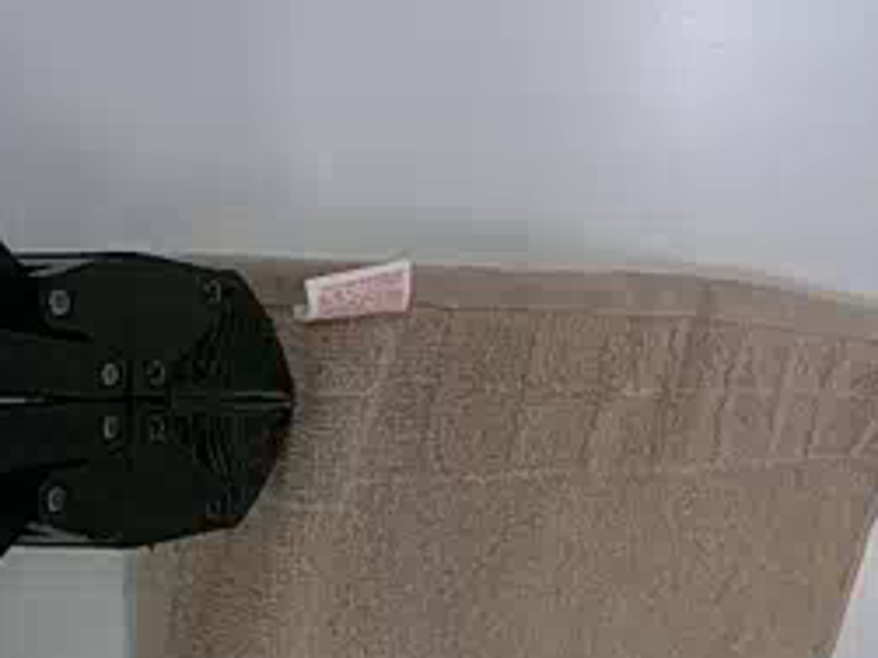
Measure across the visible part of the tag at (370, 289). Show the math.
Actual span ≈ 2.8 cm
Opposite edges: (304, 296), (412, 285)
Span in the image = sqrt((412 - 304)^2 + (296 - 285)^2) = 109 px
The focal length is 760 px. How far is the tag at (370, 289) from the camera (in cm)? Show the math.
Depth = focal length * actual span / span in the image = 760 * 2.8 / 109 = 19.5 cm
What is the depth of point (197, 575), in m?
0.202
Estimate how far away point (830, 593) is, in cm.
36.3
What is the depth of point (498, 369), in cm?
22.7
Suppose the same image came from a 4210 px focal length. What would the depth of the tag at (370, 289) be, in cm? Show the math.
Depth = focal length * actual span / span in the image = 4210 * 2.8 / 109 = 108.1 cm
